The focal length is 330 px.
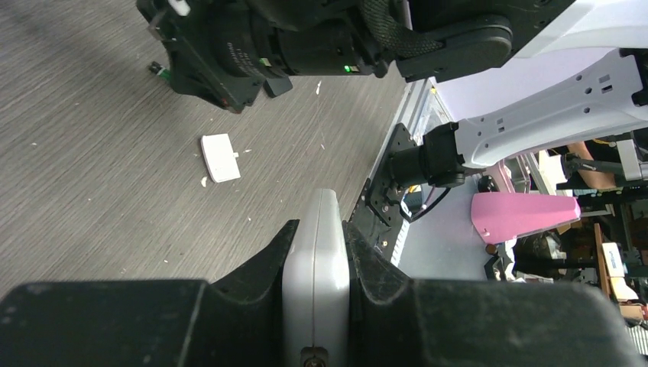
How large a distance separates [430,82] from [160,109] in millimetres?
627

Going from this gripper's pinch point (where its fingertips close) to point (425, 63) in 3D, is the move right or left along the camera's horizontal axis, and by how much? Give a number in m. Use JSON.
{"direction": "right", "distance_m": 0.055}

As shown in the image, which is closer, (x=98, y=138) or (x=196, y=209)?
(x=98, y=138)

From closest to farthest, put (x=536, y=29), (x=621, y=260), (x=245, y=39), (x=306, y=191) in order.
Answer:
(x=536, y=29) < (x=245, y=39) < (x=306, y=191) < (x=621, y=260)

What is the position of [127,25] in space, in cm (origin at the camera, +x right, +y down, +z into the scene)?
(-18.2, -14.7, 30.2)

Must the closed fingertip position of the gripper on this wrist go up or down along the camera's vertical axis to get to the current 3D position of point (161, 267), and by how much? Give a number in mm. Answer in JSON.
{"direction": "down", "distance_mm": 54}

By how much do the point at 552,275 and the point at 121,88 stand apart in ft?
12.016

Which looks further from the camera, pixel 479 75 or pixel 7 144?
pixel 479 75

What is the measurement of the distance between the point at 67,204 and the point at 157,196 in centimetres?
6.5

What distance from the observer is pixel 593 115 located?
312 millimetres

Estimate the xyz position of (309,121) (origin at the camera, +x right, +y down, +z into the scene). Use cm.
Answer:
(-1.9, -8.5, 45.2)

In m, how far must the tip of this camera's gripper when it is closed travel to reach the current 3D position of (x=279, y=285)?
0.073

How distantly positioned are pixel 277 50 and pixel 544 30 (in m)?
0.145

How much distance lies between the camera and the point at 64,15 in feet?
0.880

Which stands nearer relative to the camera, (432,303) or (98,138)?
(432,303)

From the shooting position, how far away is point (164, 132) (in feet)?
1.013

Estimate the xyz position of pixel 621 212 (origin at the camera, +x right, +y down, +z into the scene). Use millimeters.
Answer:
(3875, 362, 4252)

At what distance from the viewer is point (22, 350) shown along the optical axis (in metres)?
0.030

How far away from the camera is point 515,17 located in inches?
6.09

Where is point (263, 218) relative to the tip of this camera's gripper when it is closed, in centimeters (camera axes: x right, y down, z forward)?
(-6.5, 2.0, 22.0)

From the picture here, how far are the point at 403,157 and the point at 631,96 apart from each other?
0.291 metres

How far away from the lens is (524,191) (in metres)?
0.989

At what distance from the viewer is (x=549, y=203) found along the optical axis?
0.699m

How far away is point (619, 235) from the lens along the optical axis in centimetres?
417.8

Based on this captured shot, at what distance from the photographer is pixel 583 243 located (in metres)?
3.839

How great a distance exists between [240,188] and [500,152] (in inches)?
12.48

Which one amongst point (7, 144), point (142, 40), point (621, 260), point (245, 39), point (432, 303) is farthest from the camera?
point (621, 260)
